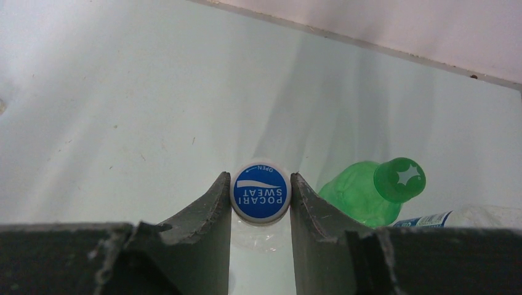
From the viewpoint of the camera, is the blue cap near x=260, y=185 to the right or left of the bottle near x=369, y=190?
Left

The blue cap near x=260, y=185 doesn't move, so does the bottle have to travel farther from the camera or closer to the camera to get to it?
Closer

